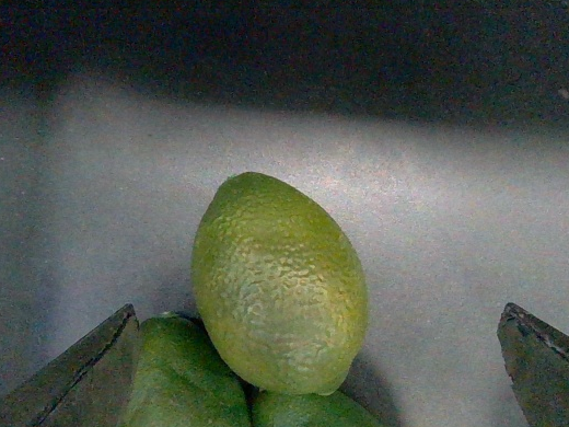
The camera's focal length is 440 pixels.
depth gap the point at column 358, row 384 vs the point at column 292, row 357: 0.065 metres.
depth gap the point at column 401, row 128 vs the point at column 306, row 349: 0.066 metres.
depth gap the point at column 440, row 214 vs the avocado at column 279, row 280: 0.065 metres.
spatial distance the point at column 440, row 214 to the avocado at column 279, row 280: 0.101 metres.
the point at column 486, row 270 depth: 0.204 metres.
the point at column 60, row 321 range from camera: 0.205 metres.
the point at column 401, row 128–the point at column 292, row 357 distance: 0.120 metres.
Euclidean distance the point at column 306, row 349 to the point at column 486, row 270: 0.110 metres.
